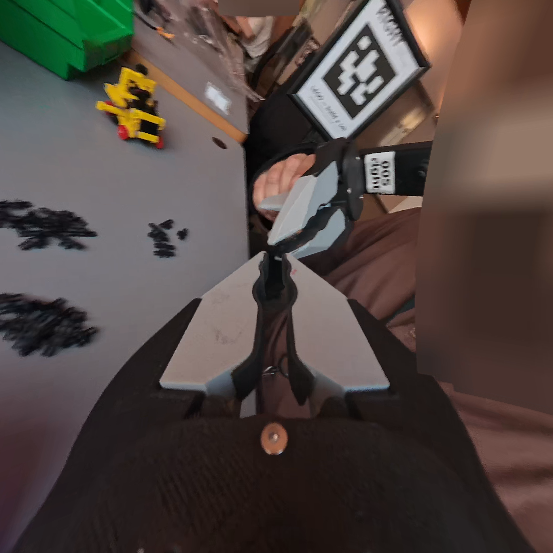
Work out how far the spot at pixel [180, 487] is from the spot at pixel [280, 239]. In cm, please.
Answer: around 13.3 cm
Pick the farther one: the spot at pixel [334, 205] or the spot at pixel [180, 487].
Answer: the spot at pixel [334, 205]
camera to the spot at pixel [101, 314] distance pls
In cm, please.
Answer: around 18.8 cm
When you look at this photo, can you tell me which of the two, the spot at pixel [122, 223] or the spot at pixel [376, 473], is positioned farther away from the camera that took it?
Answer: the spot at pixel [122, 223]
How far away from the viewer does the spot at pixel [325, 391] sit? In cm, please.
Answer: around 6.6 cm
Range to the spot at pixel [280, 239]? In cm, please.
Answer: around 15.8 cm
